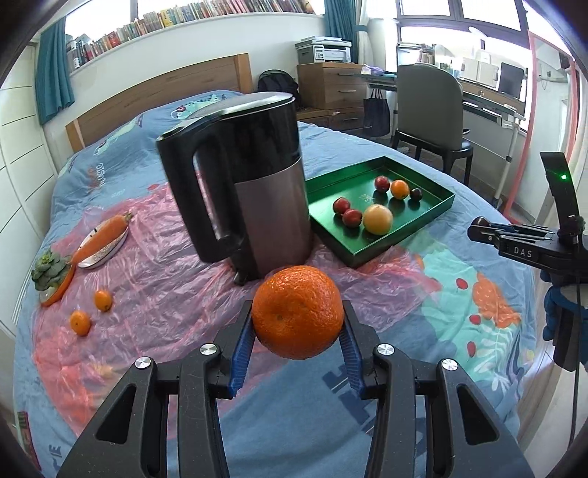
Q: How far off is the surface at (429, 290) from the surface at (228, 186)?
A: approx. 11.0 inches
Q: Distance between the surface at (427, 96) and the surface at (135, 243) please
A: approx. 52.0 inches
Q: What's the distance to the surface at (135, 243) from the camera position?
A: approx. 15.5 inches
